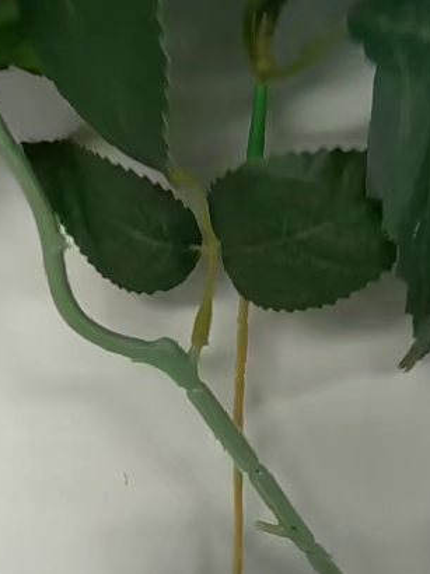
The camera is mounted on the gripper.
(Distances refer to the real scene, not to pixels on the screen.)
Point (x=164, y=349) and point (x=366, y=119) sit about 85 mm from each other.
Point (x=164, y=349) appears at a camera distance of 128 mm.
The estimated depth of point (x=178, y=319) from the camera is 160 mm.
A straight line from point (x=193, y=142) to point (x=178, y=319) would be 50 mm long.
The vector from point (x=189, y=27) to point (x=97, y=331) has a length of 84 mm.
